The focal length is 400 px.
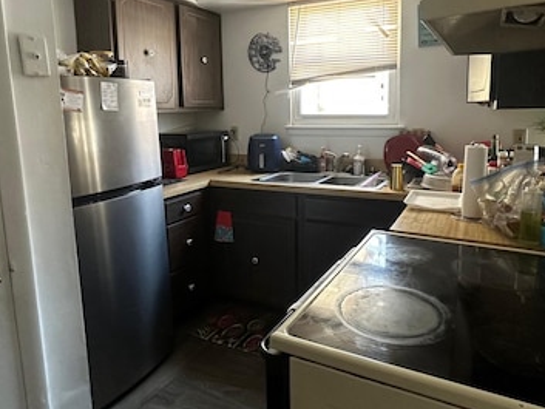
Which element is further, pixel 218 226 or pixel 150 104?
pixel 218 226

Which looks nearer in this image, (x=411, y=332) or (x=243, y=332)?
(x=411, y=332)

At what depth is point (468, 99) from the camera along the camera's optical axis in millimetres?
2148

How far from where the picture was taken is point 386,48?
2539 mm

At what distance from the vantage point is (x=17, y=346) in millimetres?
1208

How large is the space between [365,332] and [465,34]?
77cm

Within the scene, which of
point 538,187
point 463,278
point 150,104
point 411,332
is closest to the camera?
point 411,332

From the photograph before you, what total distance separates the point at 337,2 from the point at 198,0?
0.96 metres

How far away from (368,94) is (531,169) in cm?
159

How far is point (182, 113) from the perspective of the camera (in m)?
3.06

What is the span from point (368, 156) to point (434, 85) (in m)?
0.63

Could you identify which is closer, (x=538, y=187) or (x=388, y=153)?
(x=538, y=187)

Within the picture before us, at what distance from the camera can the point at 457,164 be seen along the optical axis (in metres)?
2.27

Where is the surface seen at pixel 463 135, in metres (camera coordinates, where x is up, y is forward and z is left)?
(0.45, 2.46, -1.22)

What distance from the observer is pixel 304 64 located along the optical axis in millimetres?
2795

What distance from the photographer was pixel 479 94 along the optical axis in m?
1.73

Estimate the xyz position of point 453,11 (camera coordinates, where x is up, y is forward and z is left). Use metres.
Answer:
(0.33, 0.63, -0.31)

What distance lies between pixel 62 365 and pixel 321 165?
196 cm

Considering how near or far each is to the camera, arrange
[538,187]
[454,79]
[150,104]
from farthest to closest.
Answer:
1. [454,79]
2. [150,104]
3. [538,187]

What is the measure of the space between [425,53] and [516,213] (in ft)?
5.07

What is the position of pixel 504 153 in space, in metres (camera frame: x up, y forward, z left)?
(0.27, 2.01, -1.20)

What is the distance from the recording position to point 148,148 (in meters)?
1.90

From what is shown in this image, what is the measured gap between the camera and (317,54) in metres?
2.74
